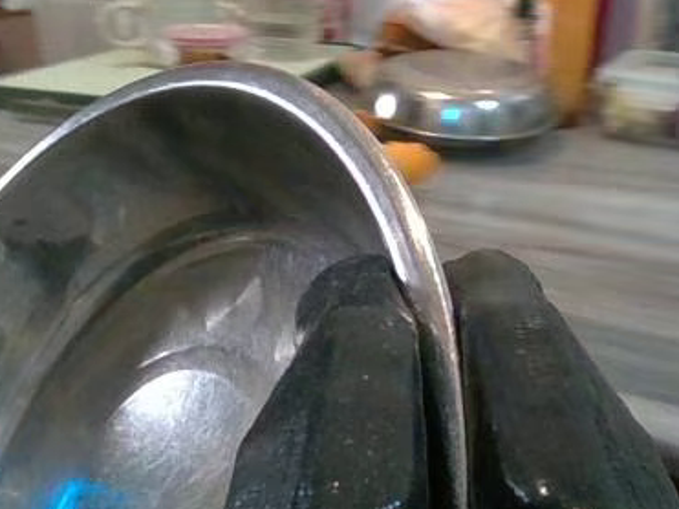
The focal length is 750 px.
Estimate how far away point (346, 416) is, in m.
0.06
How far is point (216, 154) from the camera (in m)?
0.15
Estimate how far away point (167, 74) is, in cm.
14.2
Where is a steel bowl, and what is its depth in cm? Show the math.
Pixel: (445, 97)
Opposite edges: (370, 98), (549, 98)
Span in the image = 549 − 370 = 179 px
Physical span ≈ 14.8 cm
Distance from the camera = focal length × physical span ÷ span in the image = 750 × 14.8 ÷ 179 = 62.0 cm
